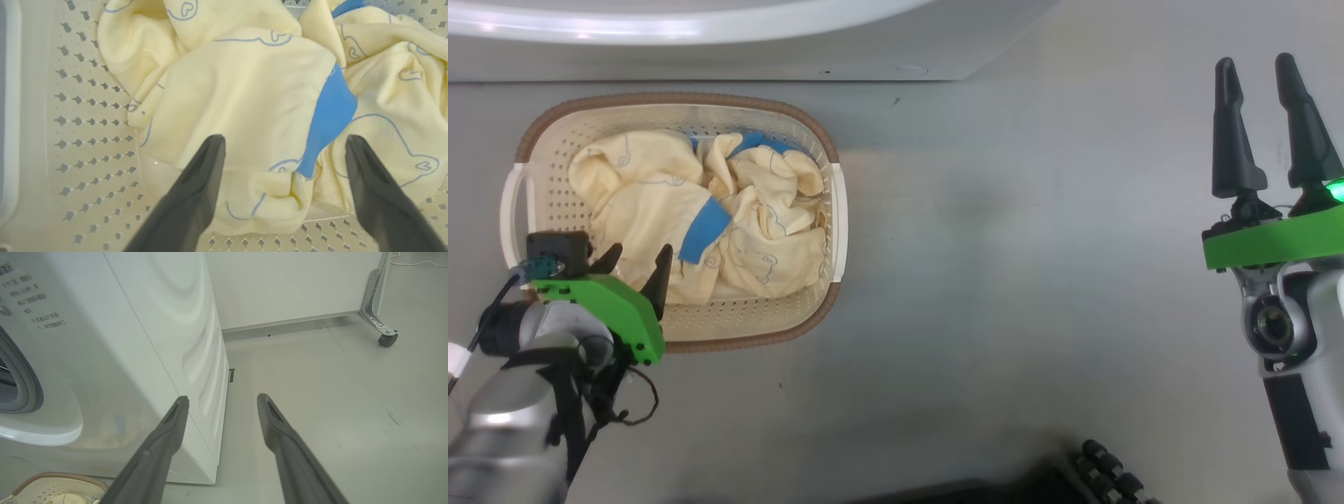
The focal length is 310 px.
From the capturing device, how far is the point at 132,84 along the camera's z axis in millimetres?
223

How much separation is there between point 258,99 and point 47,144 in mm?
104

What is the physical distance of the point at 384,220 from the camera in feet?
0.24

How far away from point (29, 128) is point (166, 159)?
0.07m

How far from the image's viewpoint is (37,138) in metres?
0.16

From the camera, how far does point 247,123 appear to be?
167 millimetres

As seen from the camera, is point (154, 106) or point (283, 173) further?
point (154, 106)

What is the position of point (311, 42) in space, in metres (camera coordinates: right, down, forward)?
(0.052, -0.049, 0.180)

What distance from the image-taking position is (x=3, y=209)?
0.467ft

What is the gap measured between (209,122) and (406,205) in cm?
11.7

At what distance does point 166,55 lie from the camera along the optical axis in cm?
21.5

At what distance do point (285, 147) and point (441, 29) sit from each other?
0.534 feet

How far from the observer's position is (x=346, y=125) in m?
0.18

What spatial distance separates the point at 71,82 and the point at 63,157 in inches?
1.60

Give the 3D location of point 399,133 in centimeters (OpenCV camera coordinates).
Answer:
(10.1, 0.5, 16.8)

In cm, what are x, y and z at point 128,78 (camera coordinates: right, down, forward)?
(-6.2, -3.2, 22.2)

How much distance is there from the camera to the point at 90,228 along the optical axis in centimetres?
18.0

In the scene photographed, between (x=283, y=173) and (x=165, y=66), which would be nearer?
(x=283, y=173)

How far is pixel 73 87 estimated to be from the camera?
0.19 meters

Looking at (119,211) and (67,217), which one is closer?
(67,217)

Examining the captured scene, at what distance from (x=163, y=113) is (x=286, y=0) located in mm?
119
